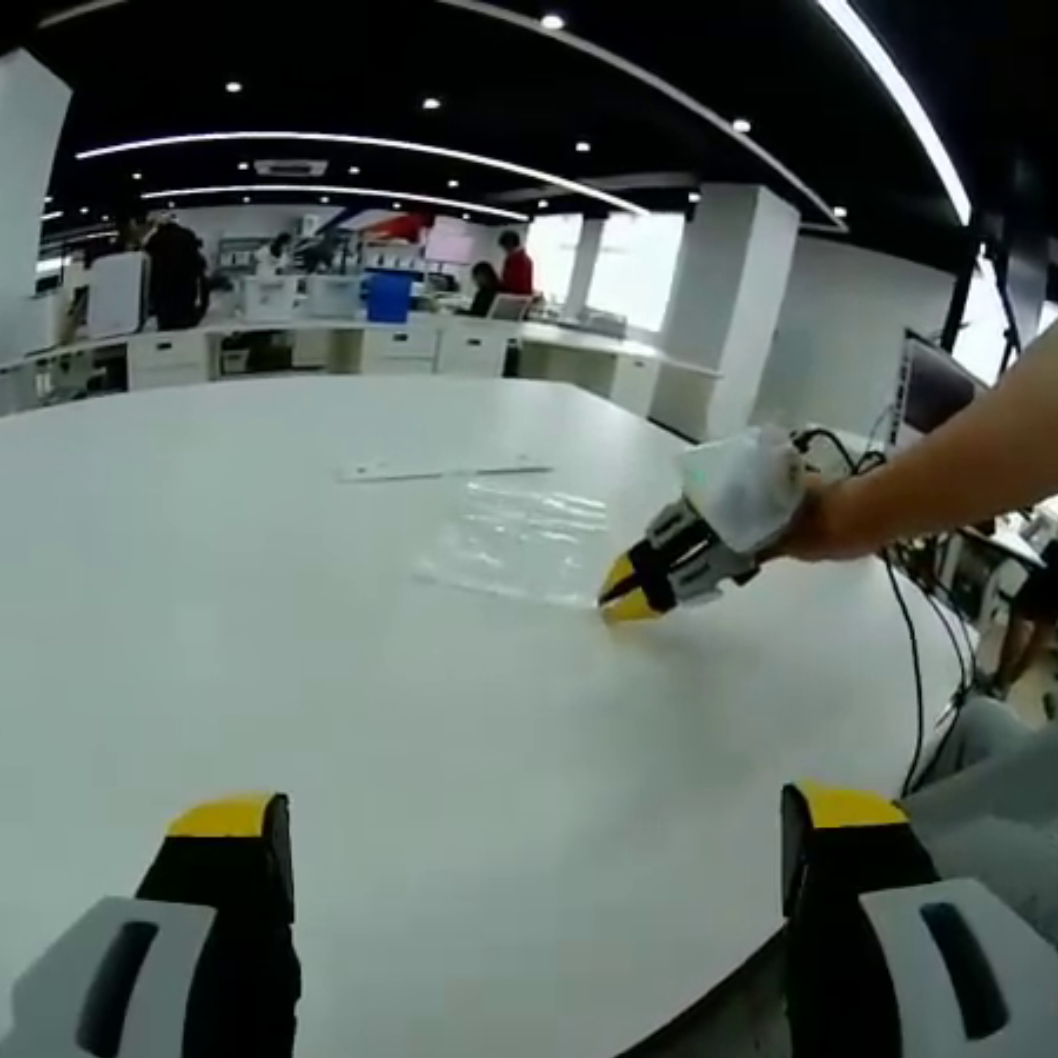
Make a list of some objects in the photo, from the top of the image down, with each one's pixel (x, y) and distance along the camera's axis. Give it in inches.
1. blue box: [389, 295]; 88.5 in
2. white cabinet: [403, 349]; 90.7 in
3. white cabinet: [478, 351]; 98.2 in
4. white cabinet: [170, 358]; 67.4 in
5. white cabinet: [635, 379]; 125.3 in
6. computer monitor: [934, 386]; 25.3 in
7. clear plastic bag: [504, 541]; 19.5 in

